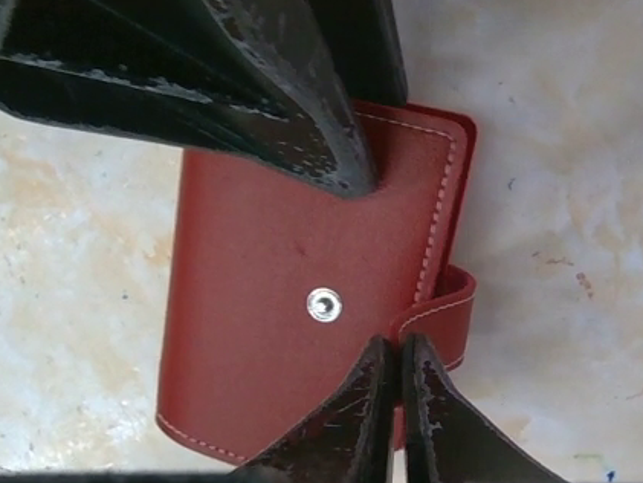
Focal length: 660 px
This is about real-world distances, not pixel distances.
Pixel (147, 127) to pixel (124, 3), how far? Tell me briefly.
Looks like 3.6 cm.

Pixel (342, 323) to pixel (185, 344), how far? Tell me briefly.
Looks like 4.7 cm.

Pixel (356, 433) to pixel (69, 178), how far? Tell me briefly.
Looks like 15.6 cm.

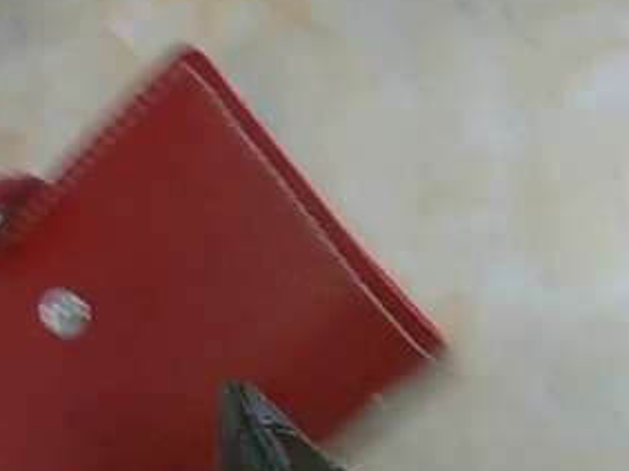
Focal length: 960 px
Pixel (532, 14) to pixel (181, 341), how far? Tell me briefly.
Looks like 9.0 cm.

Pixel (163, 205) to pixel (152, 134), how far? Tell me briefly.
Looks like 1.4 cm.

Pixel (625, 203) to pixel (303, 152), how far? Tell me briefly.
Looks like 6.2 cm.

